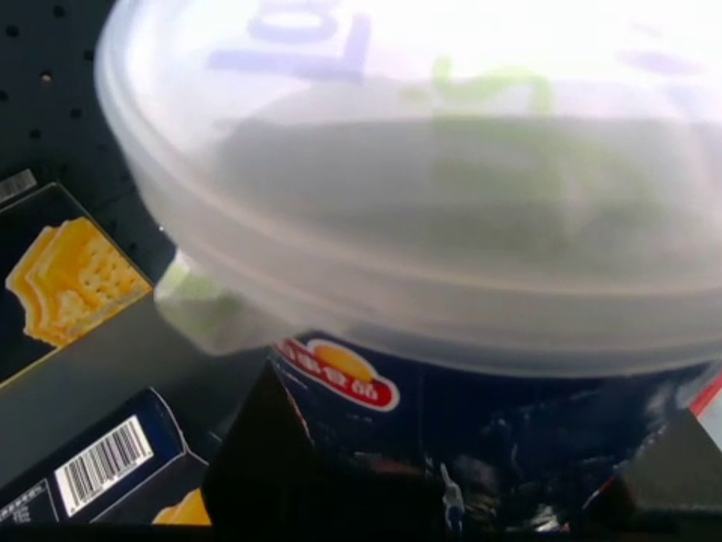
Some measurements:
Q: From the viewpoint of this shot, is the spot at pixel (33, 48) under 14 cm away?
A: No
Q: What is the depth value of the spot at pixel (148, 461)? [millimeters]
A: Close to 170 mm.
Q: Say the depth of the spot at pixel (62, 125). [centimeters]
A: Approximately 30.2 cm.
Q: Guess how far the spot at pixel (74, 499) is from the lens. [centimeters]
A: Its depth is about 16.7 cm.
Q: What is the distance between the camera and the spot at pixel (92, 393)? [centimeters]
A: 31.6 cm.
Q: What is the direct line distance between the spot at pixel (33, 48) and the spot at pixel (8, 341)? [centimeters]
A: ~16.8 cm
